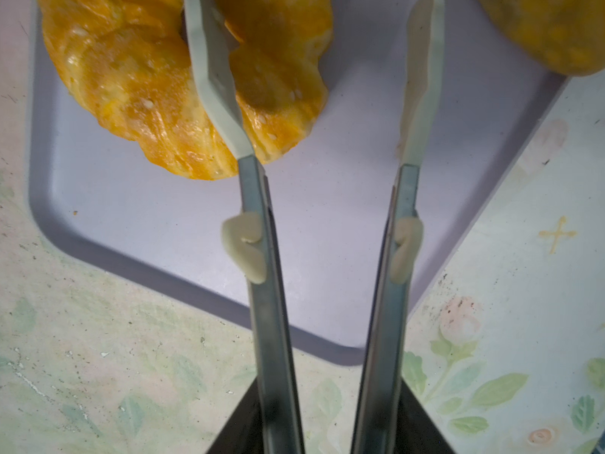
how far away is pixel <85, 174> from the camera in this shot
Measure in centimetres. 18.5
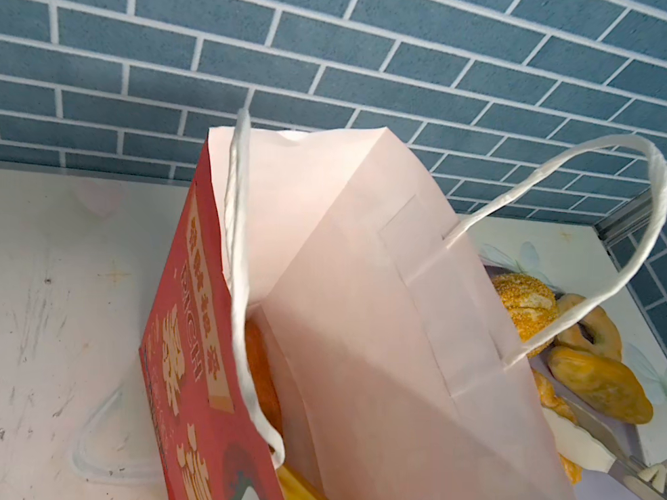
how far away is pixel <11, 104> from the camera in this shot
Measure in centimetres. 40.2
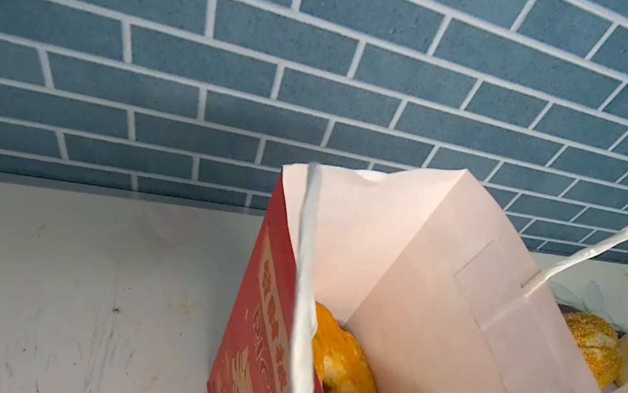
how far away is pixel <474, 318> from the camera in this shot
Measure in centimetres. 23.9
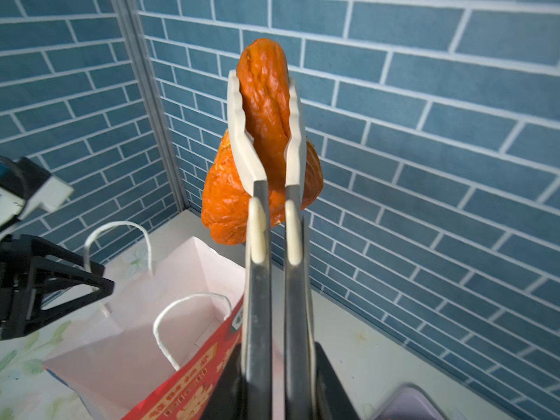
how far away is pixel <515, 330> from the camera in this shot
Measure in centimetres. 38.3
